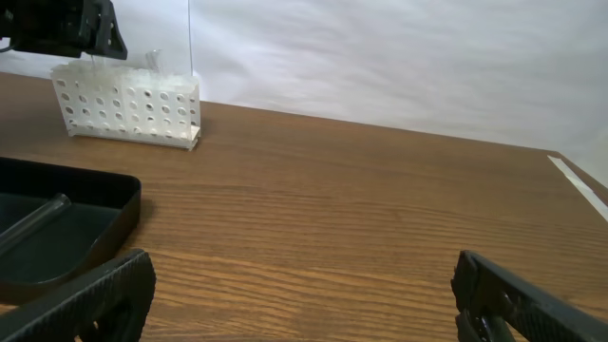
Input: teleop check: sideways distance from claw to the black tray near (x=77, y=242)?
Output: Left by 8.8in.
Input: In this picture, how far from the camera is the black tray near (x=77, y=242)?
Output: 11.4in.
